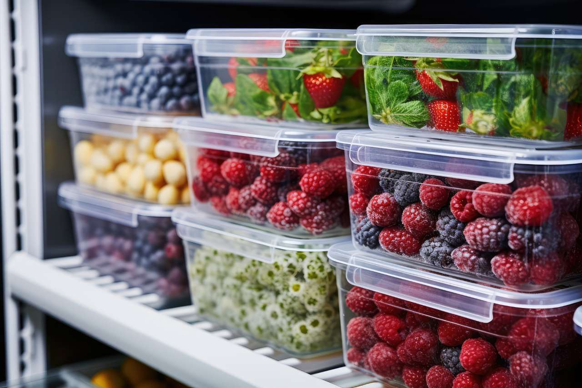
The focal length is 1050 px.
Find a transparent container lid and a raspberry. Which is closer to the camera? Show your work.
Transparent container lid: at (243, 237), depth ~ 73.8 cm
Raspberry: at (534, 335), depth ~ 58.7 cm
Comparison: 58.7 < 73.8
Closer: raspberry
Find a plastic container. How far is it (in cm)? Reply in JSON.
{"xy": [280, 76], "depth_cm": 70.4}
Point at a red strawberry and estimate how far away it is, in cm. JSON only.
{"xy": [323, 88], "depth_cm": 68.6}
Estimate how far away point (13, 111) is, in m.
0.878
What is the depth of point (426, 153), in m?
0.613
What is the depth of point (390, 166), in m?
0.635
